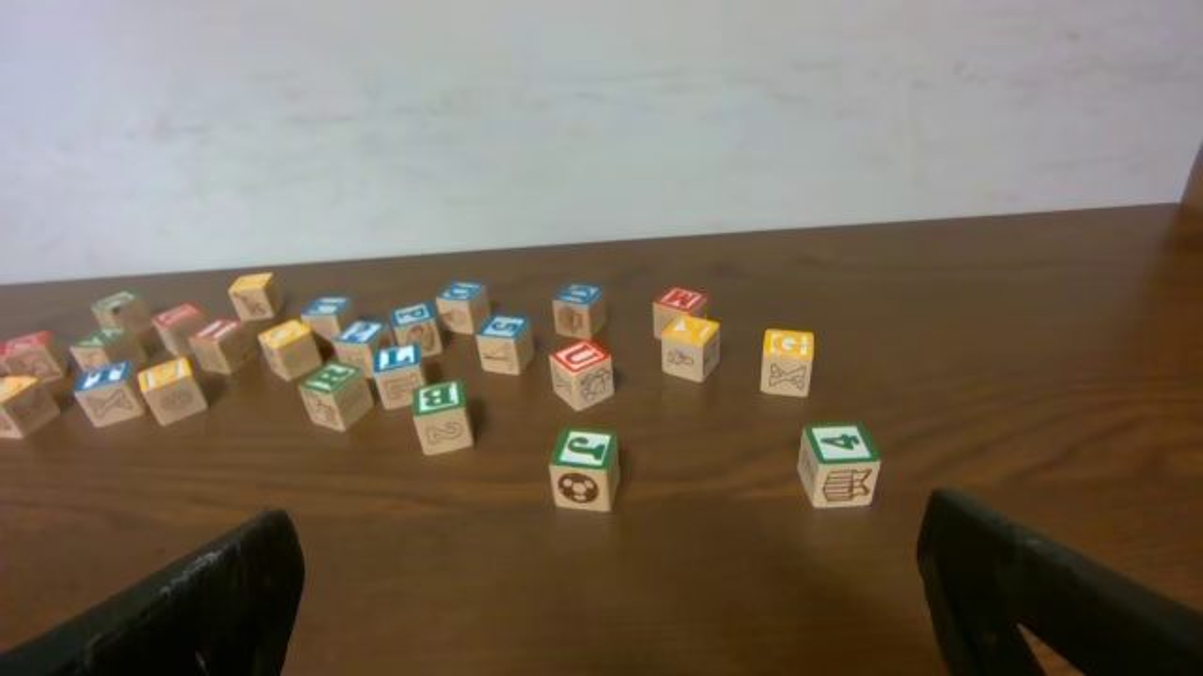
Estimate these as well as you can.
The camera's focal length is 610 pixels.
> How broad is the pale pineapple block seen at [690, 335]?
4 cm
> What distance is the pale pineapple block seen at [690, 335] from the camera at?
40 cm
> Tell me how far into the scene the wooden block seen at [583, 365] sits, measured from the camera.
38 cm
> Tell me how wide the wooden block seen at [583, 365] is.
4 cm
